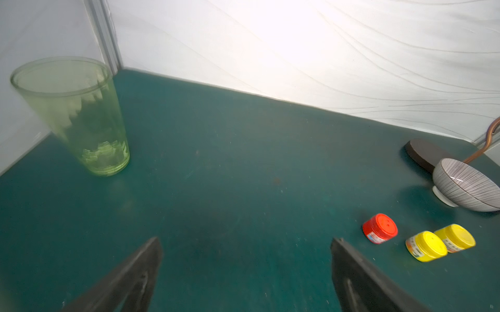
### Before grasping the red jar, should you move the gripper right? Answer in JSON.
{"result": true}

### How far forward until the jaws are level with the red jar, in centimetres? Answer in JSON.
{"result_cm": 12}

